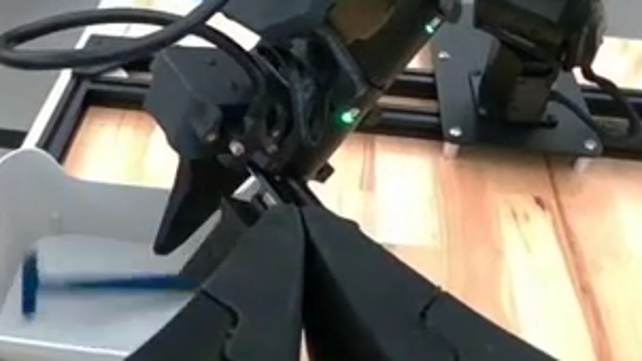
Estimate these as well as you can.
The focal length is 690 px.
nearer the camera? the surface at [496, 313] or the surface at [626, 20]
surface at [496, 313]
between the surface at [485, 136] and the surface at [630, 26] which is further from camera
surface at [630, 26]
I want to know how far the surface at [41, 11] is from the camera. Use m. Roughly is fine. Just the number.
2.1
Compute the depth of the surface at [39, 15] in camera coordinates. Use m. Roughly is fine. Just the number.
2.0
